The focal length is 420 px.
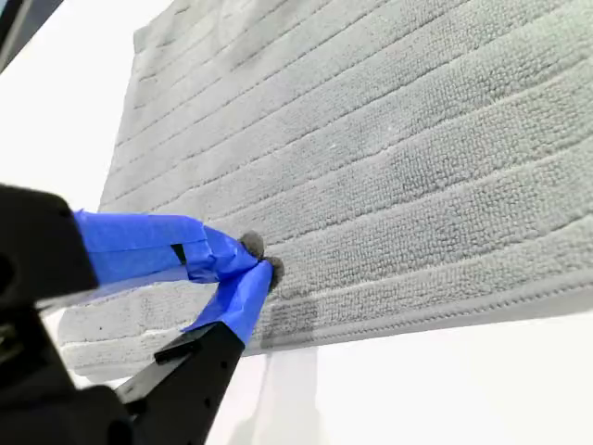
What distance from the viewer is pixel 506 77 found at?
14.4 cm

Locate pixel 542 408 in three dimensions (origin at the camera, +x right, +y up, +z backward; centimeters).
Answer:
(6.0, -4.6, -10.4)

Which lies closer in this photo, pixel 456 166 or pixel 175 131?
pixel 456 166

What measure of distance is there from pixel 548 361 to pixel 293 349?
8.5 cm

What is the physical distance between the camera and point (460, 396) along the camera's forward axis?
0.386ft

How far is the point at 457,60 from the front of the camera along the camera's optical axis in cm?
15.9

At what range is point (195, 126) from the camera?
26.1 cm

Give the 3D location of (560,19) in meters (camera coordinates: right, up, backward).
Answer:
(0.087, 0.068, -0.140)

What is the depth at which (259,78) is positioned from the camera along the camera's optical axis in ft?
0.777

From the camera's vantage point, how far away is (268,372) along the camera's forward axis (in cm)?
16.2

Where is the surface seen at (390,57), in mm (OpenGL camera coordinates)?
(39, 70, -181)

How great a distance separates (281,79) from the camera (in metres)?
0.224

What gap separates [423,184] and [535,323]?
2.24 inches

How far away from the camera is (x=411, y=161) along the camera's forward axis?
0.154m

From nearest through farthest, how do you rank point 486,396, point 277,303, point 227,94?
point 486,396 < point 277,303 < point 227,94

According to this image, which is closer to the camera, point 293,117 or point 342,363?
point 342,363

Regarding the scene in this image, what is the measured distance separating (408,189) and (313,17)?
12.8cm

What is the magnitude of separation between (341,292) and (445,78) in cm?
9.0

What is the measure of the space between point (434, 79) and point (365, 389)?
0.382 feet

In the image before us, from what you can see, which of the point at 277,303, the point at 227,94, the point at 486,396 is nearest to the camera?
the point at 486,396

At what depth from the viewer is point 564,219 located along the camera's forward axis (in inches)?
4.63

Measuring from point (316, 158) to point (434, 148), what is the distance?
5.4 centimetres

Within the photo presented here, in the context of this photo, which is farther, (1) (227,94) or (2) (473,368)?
(1) (227,94)
